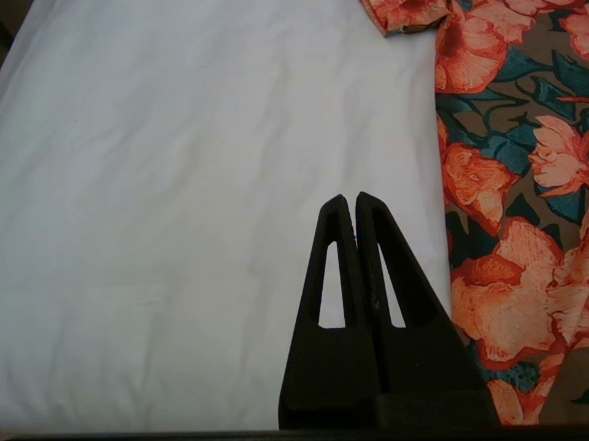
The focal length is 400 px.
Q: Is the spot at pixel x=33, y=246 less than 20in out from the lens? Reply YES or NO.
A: YES.
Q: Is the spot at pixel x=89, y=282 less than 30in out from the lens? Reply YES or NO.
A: YES.
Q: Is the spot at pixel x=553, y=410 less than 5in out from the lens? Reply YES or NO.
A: NO.
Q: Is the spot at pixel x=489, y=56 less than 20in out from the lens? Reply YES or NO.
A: YES.
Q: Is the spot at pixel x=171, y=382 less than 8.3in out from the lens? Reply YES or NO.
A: NO.
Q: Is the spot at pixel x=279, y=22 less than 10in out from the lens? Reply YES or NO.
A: NO.
